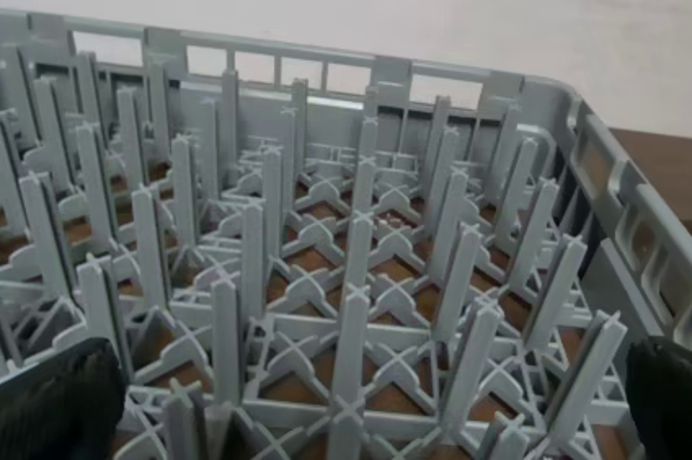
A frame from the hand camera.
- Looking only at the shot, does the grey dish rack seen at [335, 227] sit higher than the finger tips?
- Yes
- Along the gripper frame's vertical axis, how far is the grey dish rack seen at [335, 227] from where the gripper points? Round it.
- Down by 12 centimeters
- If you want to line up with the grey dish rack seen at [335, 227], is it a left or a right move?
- Left
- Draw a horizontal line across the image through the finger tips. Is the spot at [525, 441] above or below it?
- Below
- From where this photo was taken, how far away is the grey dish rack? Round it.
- 38 centimeters
